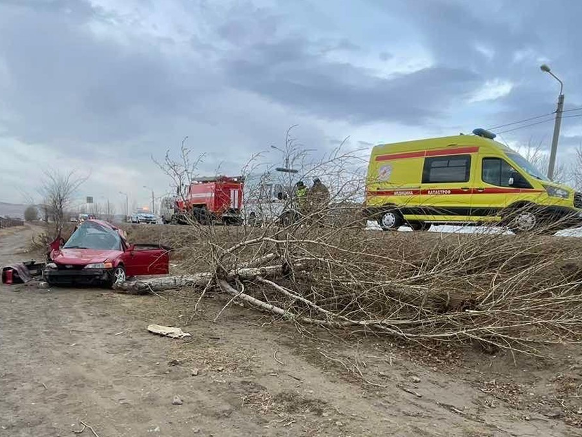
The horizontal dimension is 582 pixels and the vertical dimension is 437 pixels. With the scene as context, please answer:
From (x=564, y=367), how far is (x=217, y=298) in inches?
237

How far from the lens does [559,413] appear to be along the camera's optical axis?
4.33 metres

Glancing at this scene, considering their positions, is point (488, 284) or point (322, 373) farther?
point (488, 284)

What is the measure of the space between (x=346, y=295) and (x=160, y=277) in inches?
190

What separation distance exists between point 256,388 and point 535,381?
325cm

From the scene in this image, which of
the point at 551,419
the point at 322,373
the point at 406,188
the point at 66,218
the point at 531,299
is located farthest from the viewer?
the point at 66,218

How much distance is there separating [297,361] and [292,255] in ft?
9.41

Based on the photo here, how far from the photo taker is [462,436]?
11.8 feet

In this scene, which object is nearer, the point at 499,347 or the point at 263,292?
the point at 499,347

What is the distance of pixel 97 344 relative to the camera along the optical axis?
5768 mm

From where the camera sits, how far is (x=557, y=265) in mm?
6918

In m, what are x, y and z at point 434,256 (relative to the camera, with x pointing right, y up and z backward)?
(2.46, -0.66, -7.56)

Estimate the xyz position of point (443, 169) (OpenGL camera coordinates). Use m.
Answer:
(4.12, 1.32, -11.87)

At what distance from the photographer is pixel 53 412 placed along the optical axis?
12.1 feet

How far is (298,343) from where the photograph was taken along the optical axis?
6.26 metres

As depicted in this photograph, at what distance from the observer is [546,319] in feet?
19.9

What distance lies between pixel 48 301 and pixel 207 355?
485cm

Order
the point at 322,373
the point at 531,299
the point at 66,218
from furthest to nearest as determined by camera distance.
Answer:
the point at 66,218 → the point at 531,299 → the point at 322,373

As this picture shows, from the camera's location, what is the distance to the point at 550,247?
24.1 ft

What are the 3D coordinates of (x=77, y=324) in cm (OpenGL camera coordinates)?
(-318, -159, -679)

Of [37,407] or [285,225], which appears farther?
[285,225]

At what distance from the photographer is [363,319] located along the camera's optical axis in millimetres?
6719

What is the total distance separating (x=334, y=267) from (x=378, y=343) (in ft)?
5.15
